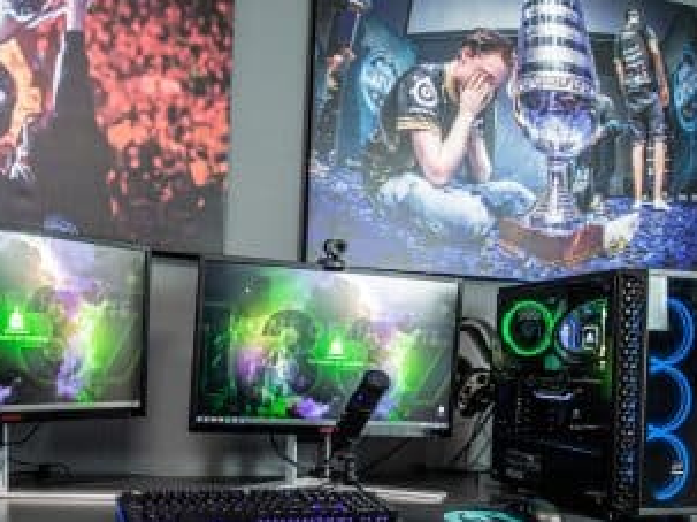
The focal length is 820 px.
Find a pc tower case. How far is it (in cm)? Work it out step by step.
Position in the image: (608, 392)
Endpoints: (608, 272), (610, 516)
Size in pixels = √((610 - 608)² + (516 - 272)²) = 244 px
Physical size ≈ 42.1 cm
Distance = focal length · physical size / size in pixels = 820 · 42.1 / 244 = 141.5 cm
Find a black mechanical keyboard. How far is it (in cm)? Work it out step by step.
Position in the image: (254, 511)
Endpoints: (118, 513), (394, 511)
Size in pixels = √((394 - 118)² + (513 - 511)²) = 276 px
Physical size ≈ 40.9 cm
Distance = focal length · physical size / size in pixels = 820 · 40.9 / 276 = 121.5 cm
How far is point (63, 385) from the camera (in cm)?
143.1
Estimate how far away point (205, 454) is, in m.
1.768
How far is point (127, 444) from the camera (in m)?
1.726
